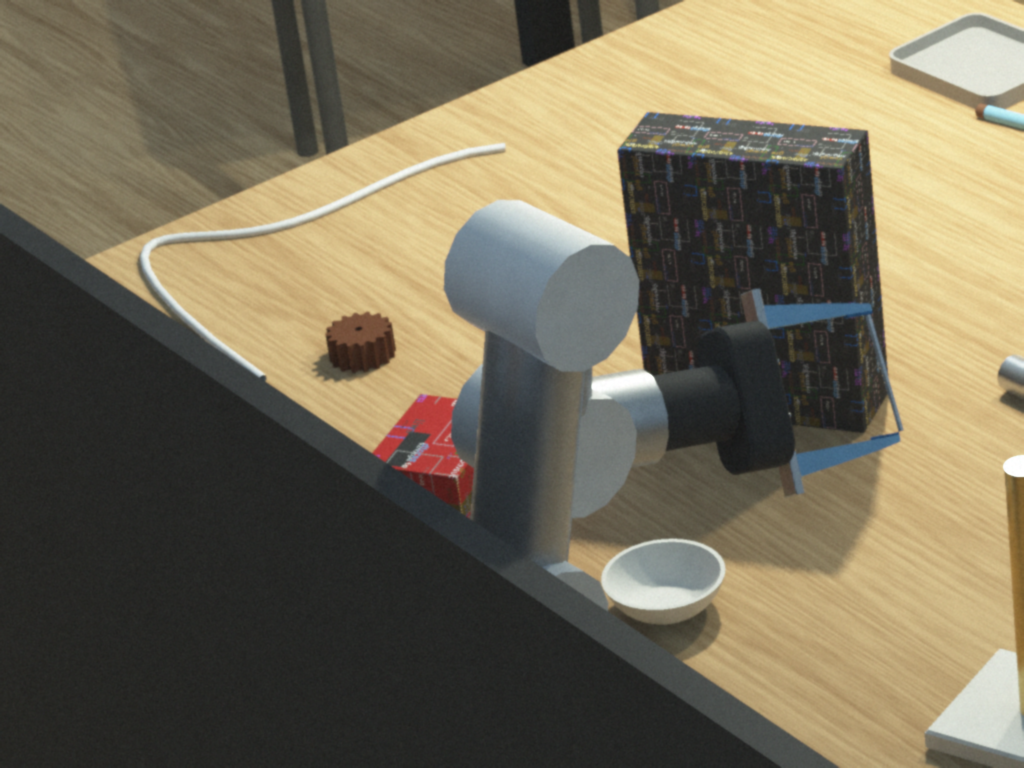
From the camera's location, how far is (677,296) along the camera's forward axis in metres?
2.67

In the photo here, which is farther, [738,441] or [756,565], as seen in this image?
[756,565]

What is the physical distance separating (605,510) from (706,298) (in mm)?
169

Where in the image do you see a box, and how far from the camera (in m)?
(763, 234), 2.611 m

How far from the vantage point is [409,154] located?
3.12 m

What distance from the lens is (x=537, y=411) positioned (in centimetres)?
215.2

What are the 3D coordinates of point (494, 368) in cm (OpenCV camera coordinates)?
(-1.0, -0.9, 215.4)

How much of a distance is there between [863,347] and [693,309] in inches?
4.88

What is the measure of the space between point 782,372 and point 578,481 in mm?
456

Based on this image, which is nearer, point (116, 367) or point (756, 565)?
point (116, 367)

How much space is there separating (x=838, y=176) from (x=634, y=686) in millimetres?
728

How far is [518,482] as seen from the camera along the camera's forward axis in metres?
2.17

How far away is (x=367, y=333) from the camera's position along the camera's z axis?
282.7 centimetres

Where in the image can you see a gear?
[360, 342]

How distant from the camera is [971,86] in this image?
121.94 inches

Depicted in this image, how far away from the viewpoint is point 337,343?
2820 millimetres

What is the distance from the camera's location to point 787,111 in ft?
10.19

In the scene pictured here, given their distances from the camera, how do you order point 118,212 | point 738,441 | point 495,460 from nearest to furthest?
point 495,460 < point 738,441 < point 118,212

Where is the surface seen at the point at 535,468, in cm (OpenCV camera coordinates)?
(1.4, 4.9, 216.5)
